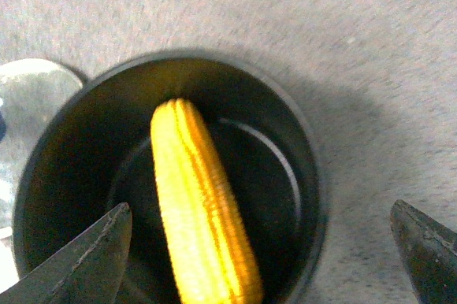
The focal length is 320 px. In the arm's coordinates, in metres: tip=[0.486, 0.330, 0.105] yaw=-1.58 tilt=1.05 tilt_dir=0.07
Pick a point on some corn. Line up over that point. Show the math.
Corn: at (215, 270)
Spot straight below the gripper: (271, 268)
Gap right in the image ~ -0.030 m
Gap up in the image ~ -0.006 m
Image right, in the arm's axes = (cos(yaw), sin(yaw)) = (cos(-1.58), sin(-1.58)) = (-0.009, -1.000)
Image up, in the arm's axes = (-sin(yaw), cos(yaw)) = (1.000, -0.009)
Move = gap right * image right + gap up * image up = -0.030 * (-0.009, -1.000) + (-0.006) * (1.000, -0.009) = (-0.006, 0.030) m
Target = tip + move = (0.486, 0.330) + (-0.006, 0.030) = (0.480, 0.360) m
Distance to move = sqrt((-0.006)**2 + 0.030**2) = 0.031 m
Already lined up (within 0.02 m)? 0.031 >= 0.02, so no
